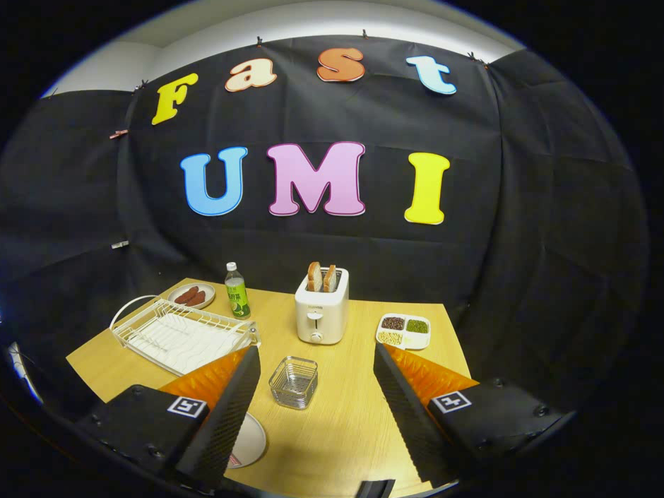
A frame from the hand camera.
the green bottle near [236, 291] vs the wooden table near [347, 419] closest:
the wooden table
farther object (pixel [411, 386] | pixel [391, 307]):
pixel [391, 307]
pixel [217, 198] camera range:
32.1 inches
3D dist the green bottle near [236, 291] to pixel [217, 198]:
17.8 inches
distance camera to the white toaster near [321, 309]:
20.5 inches
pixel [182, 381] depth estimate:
3.1 inches
